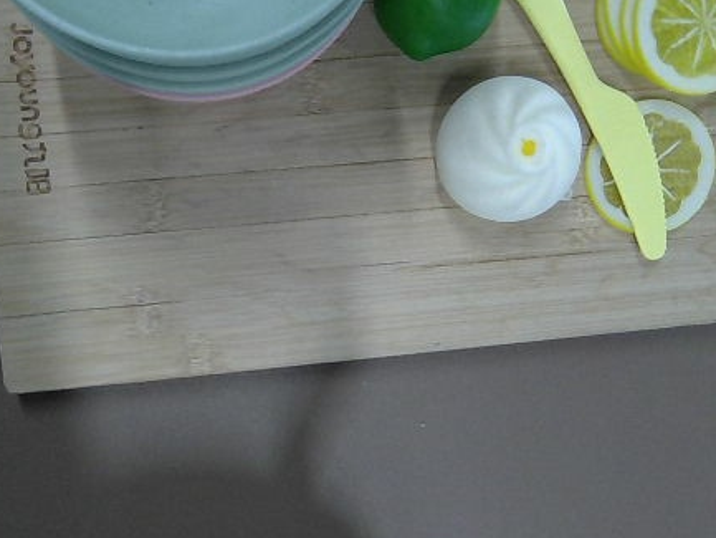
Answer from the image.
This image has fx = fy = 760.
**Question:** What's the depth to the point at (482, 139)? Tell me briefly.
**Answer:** Roughly 30.6 cm from the viewpoint.

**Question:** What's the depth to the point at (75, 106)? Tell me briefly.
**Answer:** Roughly 30.8 cm from the viewpoint.

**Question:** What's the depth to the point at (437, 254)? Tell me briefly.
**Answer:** Roughly 33.9 cm from the viewpoint.

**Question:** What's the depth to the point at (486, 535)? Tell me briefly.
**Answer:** Roughly 37.1 cm from the viewpoint.

